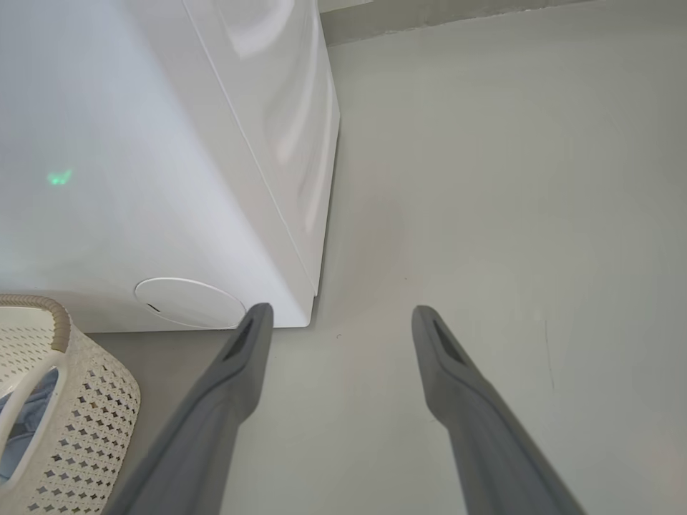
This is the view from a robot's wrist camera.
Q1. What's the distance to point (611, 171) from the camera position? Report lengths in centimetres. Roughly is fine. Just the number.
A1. 43

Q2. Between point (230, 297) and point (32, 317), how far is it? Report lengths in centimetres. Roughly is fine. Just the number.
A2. 23

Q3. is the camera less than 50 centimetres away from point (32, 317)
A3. yes

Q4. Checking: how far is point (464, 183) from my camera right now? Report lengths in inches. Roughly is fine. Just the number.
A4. 19

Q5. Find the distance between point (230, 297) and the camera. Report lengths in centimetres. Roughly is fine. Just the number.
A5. 33

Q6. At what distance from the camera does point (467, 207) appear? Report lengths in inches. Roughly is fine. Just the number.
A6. 18

